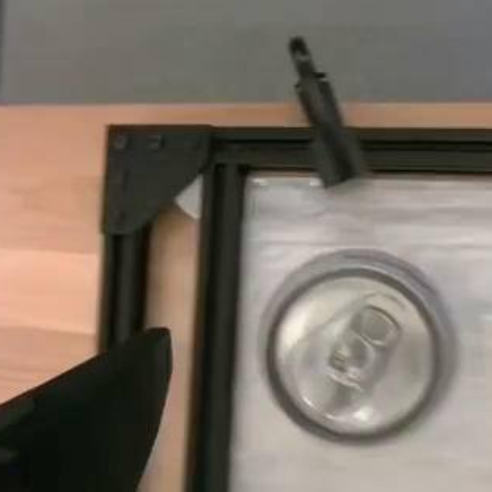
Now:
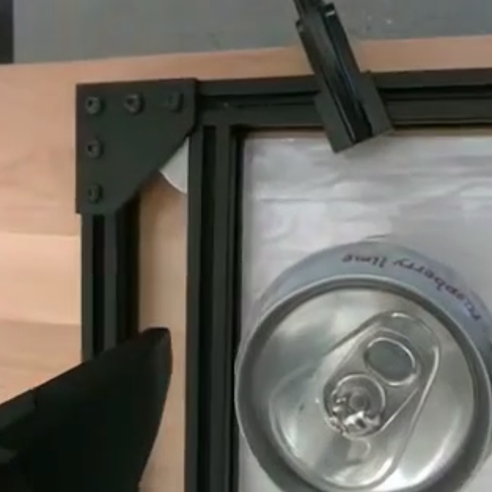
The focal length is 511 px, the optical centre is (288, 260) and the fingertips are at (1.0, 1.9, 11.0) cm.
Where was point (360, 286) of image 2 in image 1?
[353, 280]
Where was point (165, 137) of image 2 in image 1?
[181, 171]
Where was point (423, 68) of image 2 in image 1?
[396, 126]
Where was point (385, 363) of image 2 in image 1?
[373, 330]
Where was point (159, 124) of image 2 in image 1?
[176, 161]
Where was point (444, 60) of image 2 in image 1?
[413, 121]
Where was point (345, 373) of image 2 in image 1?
[343, 337]
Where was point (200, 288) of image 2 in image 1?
[206, 299]
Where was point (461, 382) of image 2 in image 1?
[427, 344]
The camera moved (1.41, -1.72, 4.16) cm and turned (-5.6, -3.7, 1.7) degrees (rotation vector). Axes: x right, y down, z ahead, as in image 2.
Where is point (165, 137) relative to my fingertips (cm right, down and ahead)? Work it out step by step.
Match in image 1: (181, 171)
Lens distortion: small
Without the rotation = (181, 171) rotated by (5.6, 3.7, -1.7) degrees = (210, 123)
Shift in x = 210 - 165 = 45 px
Pixels from centre = 210 - 288 = -78 px
Depth = (focal length * move right - pixels from centre * move ahead) / shift = (511 * 1.41 - (-78) * 4.16) / 45 = (720.51 - (-324.48)) / 45 = 1044.99 / 45 = 23.2 cm
Right of the camera = (x - centre x) * depth / focal length = (165 - 288) * 23.2 / 511 = -5.6 cm
Down from the camera = (y - centre y) * depth / focal length = (137 - 260) * 23.2 / 511 = -5.6 cm
Offset = (right, down, depth) - fingertips = (-5.6, -5.6, 23.2) - (1.0, 1.9, 11.0) = (-6.6, -7.5, 12.2) cm
Between the fingers? no
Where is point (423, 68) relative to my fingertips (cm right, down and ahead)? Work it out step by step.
Match in image 1: (396, 126)
Lens distortion: small
Without the rotation = (396, 126) rotated by (5.6, 3.7, -1.7) degrees = (430, 65)
Shift in x = 430 - 423 = 7 px, too small to triangulate
Depth ≈ 21.3 cm
Right of the camera = (x - centre x) * depth / focal length = (423 - 288) * 21.3 / 511 = 5.6 cm
Down from the camera = (y - centre y) * depth / focal length = (68 - 260) * 21.3 / 511 = -8.0 cm
Offset = (right, down, depth) - fingertips = (5.6, -8.0, 21.3) - (1.0, 1.9, 11.0) = (4.6, -9.9, 10.3) cm
Between the fingers? no
